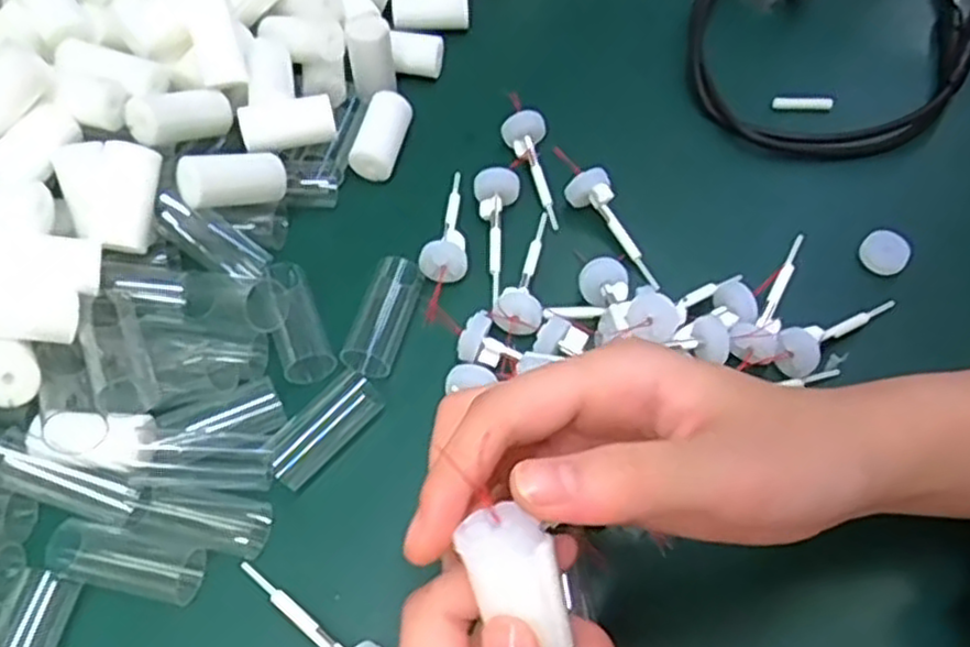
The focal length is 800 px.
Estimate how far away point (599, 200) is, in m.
0.36
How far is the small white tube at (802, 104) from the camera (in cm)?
41.4
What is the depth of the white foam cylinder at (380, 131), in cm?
38.1
